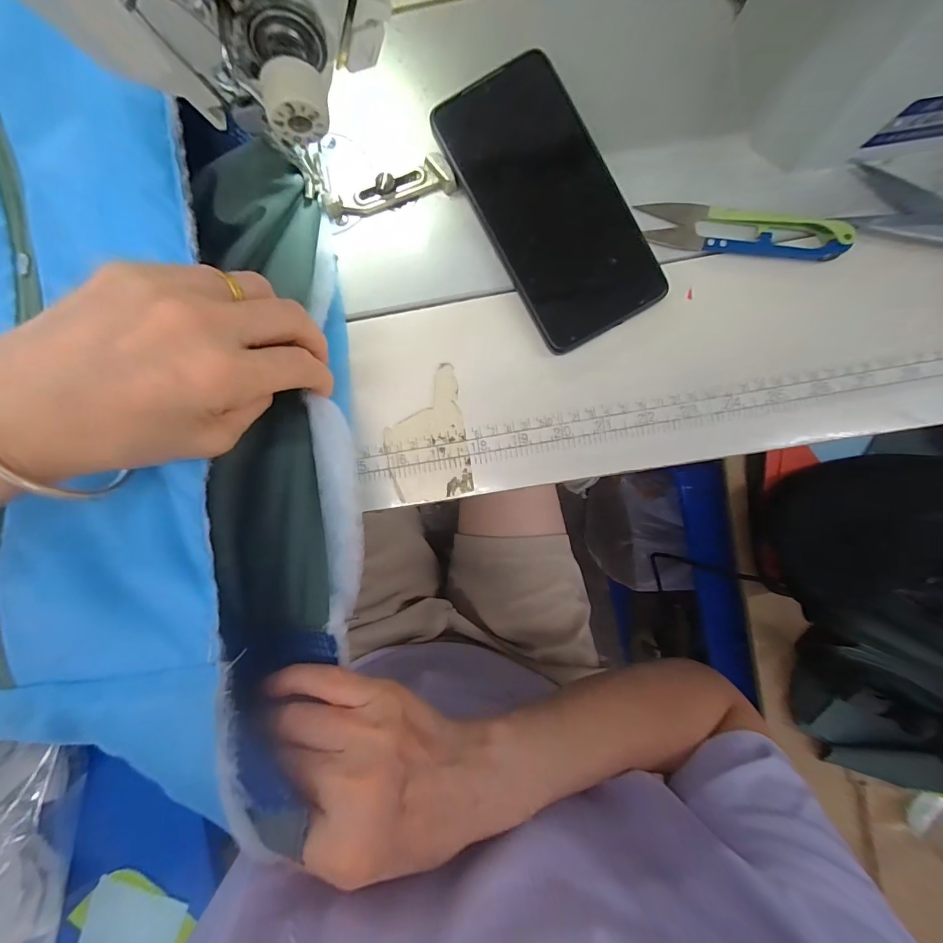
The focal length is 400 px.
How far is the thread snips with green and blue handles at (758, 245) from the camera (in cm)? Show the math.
Edges: (633, 207), (856, 229)
Actual size parallel to the image plane ≈ 13.0 cm
Size in pixels = √((856 − 633)² + (229 − 207)²) = 224 px
Distance = focal length × actual size / size in pixels = 400 × 13.0 / 224 = 23.2 cm
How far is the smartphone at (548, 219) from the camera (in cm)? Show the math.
Edges: (482, 77), (617, 326)
Actual size parallel to the image plane ≈ 17.0 cm
Size in pixels = √((617 − 482)² + (326 − 77)²) = 283 px
Distance = focal length × actual size / size in pixels = 400 × 17.0 / 283 = 24.0 cm
